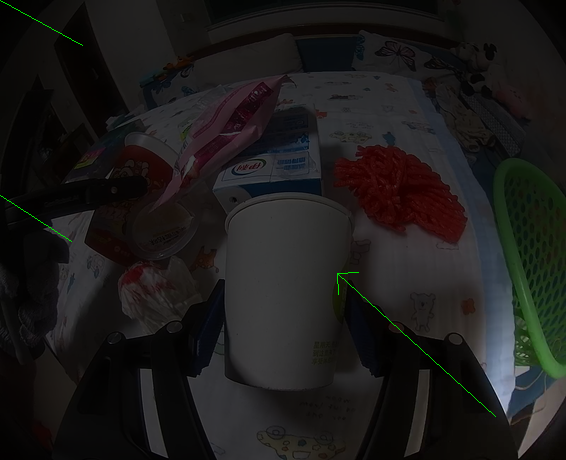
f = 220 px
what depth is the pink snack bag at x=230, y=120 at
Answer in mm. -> 117
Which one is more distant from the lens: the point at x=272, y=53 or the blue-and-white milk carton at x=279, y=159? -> point at x=272, y=53
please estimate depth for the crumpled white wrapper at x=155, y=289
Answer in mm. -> 107
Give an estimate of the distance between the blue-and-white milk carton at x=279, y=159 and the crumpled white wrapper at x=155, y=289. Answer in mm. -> 107
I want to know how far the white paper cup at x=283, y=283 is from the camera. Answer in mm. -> 85
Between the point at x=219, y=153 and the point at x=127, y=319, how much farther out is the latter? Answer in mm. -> 21
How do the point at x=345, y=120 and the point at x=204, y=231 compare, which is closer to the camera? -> point at x=204, y=231
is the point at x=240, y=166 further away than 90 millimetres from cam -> Yes
